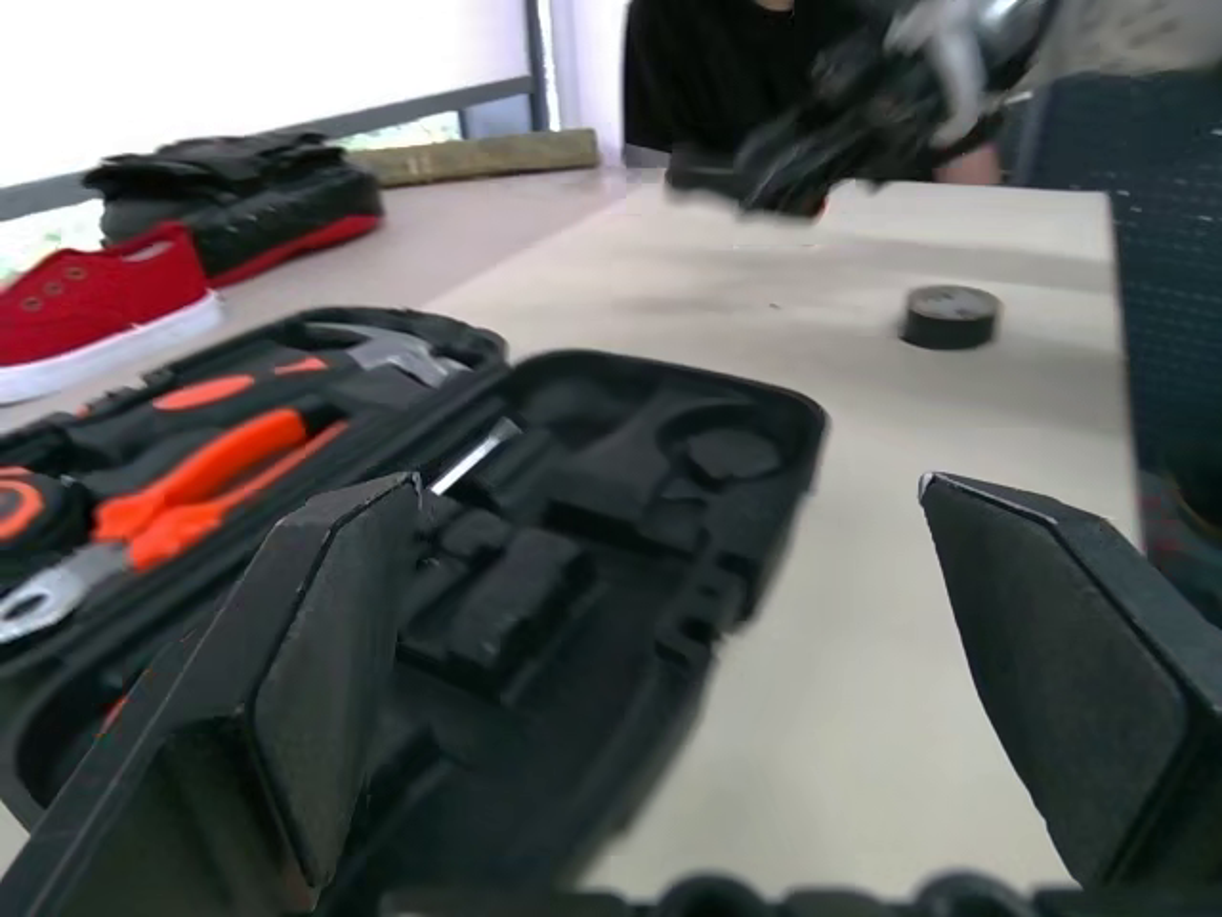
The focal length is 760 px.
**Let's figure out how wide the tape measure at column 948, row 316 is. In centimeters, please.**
4.6 cm wide.

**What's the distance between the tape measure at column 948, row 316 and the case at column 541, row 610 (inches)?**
About 11.0 in, straight-line.

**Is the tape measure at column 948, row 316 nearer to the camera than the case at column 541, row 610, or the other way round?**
The case is the nearer one.

